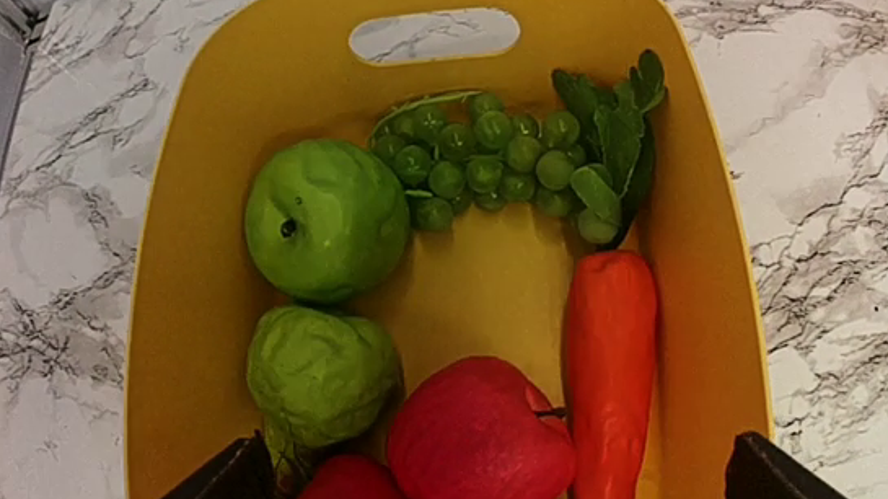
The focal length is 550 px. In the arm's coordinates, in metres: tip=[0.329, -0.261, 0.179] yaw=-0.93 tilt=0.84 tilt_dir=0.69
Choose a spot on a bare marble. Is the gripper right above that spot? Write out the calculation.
Bare marble: at (857, 100)
Going straight down, the gripper lands at: (515, 445)
Error right in the picture ≈ 0.236 m
Error up in the picture ≈ 0.187 m
Picture right, in the arm's axes = (cos(yaw), sin(yaw)) = (cos(-0.93), sin(-0.93)) = (0.598, -0.802)
Picture up, in the arm's axes = (-sin(yaw), cos(yaw)) = (0.802, 0.598)
Move = error right · picture right + error up · picture up = 0.236 · (0.598, -0.802) + 0.187 · (0.802, 0.598) = (0.291, -0.077) m
Goal = tip + move = (0.329, -0.261) + (0.291, -0.077) = (0.620, -0.338) m
Distance to move = √(0.291² + (-0.077)²) = 0.301 m
Lined up (within 0.02 m)? 0.301 ≥ 0.02, so no
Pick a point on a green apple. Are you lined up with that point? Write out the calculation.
Green apple: at (328, 211)
Going straight down, the gripper lands at: (515, 445)
Error right in the picture ≈ -0.075 m
Error up in the picture ≈ 0.092 m
Picture right, in the arm's axes = (cos(yaw), sin(yaw)) = (cos(-0.93), sin(-0.93)) = (0.598, -0.802)
Picture up, in the arm's axes = (-sin(yaw), cos(yaw)) = (0.802, 0.598)
Move = error right · picture right + error up · picture up = -0.075 · (0.598, -0.802) + 0.092 · (0.802, 0.598) = (0.029, 0.115) m
Goal = tip + move = (0.329, -0.261) + (0.029, 0.115) = (0.358, -0.146) m
Distance to move = √(0.029² + 0.115²) = 0.119 m
Lined up (within 0.02 m)? 0.119 ≥ 0.02, so no
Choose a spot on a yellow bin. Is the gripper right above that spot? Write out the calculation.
Yellow bin: at (277, 79)
Going straight down, the gripper lands at: (515, 445)
Error right in the picture ≈ -0.112 m
Error up in the picture ≈ 0.163 m
Picture right, in the arm's axes = (cos(yaw), sin(yaw)) = (cos(-0.93), sin(-0.93)) = (0.598, -0.802)
Picture up, in the arm's axes = (-sin(yaw), cos(yaw)) = (0.802, 0.598)
Move = error right · picture right + error up · picture up = -0.112 · (0.598, -0.802) + 0.163 · (0.802, 0.598) = (0.064, 0.187) m
Goal = tip + move = (0.329, -0.261) + (0.064, 0.187) = (0.393, -0.074) m
Distance to move = √(0.064² + 0.187²) = 0.198 m
Lined up (within 0.02 m)? 0.198 ≥ 0.02, so no
